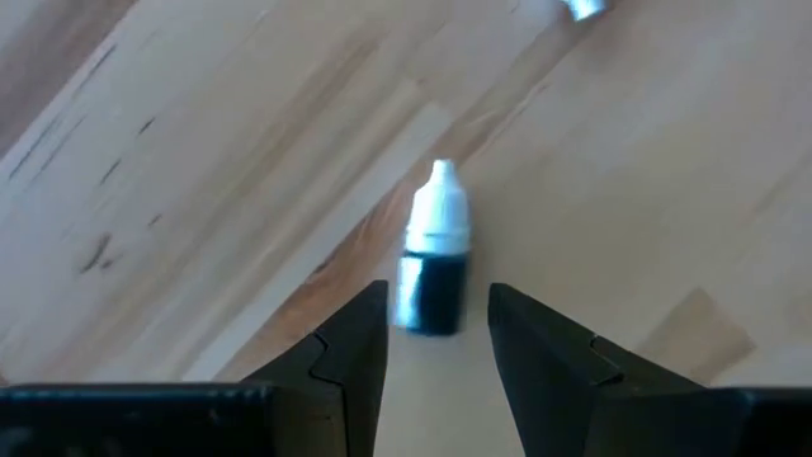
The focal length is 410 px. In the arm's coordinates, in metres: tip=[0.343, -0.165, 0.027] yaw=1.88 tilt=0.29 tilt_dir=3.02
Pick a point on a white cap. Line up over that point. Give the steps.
White cap: at (439, 213)
Where the gripper would land: (442, 298)
Offset right in the picture: about -0.001 m
Offset up in the picture: about 0.023 m
Picture right, in the arm's axes = (cos(yaw), sin(yaw)) = (cos(1.88), sin(1.88)) = (-0.304, 0.953)
Picture up, in the arm's axes = (-sin(yaw), cos(yaw)) = (-0.953, -0.304)
Move = offset right * picture right + offset up * picture up = -0.001 * (-0.304, 0.953) + 0.023 * (-0.953, -0.304) = (-0.022, -0.008) m
Goal = tip + move = (0.343, -0.165) + (-0.022, -0.008) = (0.321, -0.173) m
Length of the move = sqrt((-0.022)^2 + (-0.008)^2) = 0.023 m
Already lined up (within 0.02 m)? 0.023 >= 0.02, so no
